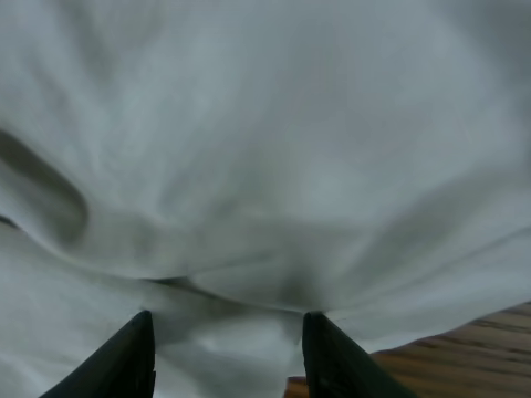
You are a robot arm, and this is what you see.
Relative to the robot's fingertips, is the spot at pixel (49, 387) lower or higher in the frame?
The spot at pixel (49, 387) is lower in the frame.
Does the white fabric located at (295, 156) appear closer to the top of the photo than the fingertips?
Yes.
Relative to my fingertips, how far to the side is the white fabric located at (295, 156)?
It's 1.2 centimetres to the right.
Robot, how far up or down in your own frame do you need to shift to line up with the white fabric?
Roughly 4.8 centimetres up.
